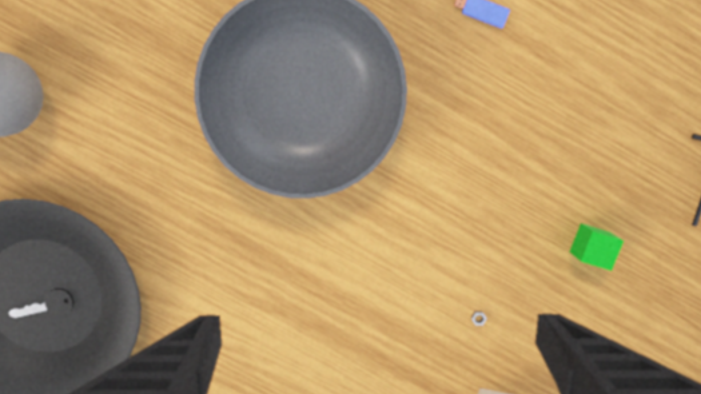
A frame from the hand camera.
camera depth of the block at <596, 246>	18.4 inches.
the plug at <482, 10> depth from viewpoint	17.6 inches.
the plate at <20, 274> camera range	18.9 inches.
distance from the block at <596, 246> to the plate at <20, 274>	16.5 inches.
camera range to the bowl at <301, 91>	18.0 inches.
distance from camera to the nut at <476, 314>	19.5 inches.
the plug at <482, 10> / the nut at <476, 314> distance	8.7 inches.
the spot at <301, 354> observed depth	19.8 inches.
